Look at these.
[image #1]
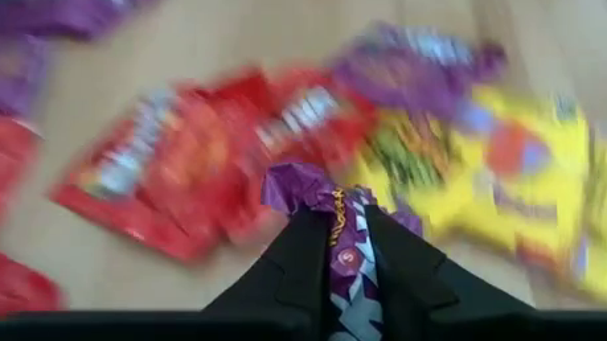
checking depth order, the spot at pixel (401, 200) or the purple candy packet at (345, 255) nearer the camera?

That's the purple candy packet at (345, 255).

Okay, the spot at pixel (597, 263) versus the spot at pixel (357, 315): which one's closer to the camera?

The nearer one is the spot at pixel (357, 315).

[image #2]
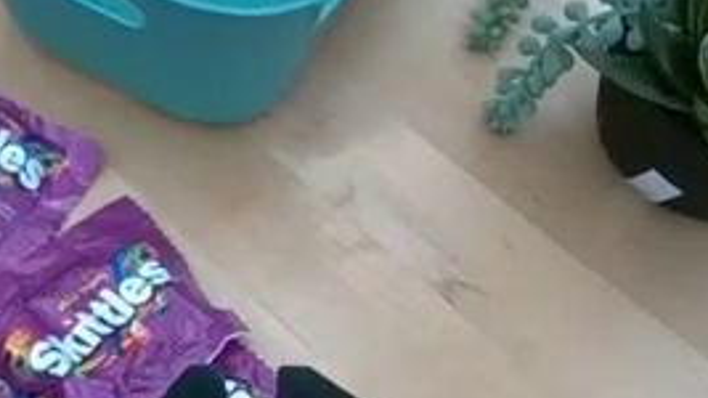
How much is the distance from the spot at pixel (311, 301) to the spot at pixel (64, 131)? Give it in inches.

The distance is about 4.3 inches.

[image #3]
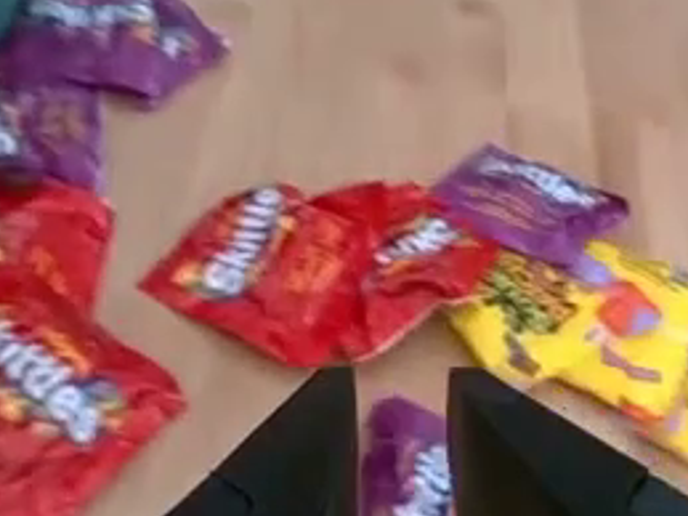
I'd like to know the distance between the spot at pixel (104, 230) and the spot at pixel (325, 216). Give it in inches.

Somewhere around 3.2 inches.

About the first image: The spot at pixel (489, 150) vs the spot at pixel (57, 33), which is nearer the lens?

Should be the spot at pixel (489, 150).

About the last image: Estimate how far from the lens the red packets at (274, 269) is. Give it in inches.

It's 12.4 inches away.

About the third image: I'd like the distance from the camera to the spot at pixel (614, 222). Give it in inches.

The spot at pixel (614, 222) sits about 15.0 inches away.

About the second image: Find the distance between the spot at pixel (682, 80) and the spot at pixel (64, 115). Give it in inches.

That's roughly 8.0 inches.

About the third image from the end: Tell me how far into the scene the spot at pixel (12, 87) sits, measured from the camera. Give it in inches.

Roughly 7.7 inches from the viewpoint.

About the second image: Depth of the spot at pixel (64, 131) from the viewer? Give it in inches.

About 11.9 inches.

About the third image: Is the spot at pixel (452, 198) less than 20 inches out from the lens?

yep

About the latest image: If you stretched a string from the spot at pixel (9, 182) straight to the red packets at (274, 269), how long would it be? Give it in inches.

I'd say 4.1 inches.

